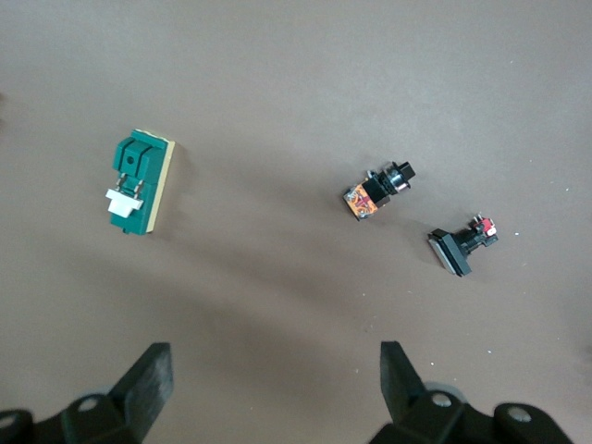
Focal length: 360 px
How much distance separates the camera from the spot at (391, 329) in millimeters? Answer: 438 millimetres
Estimate the camera's range to the spot at (143, 185). Measure in millimeters. Answer: 415 millimetres
I'm checking: the spot at (338, 86) further than 180 millimetres from the camera? Answer: yes
How far does the spot at (225, 214) lie from the point of view of this shot in millimeters? Answer: 442 millimetres
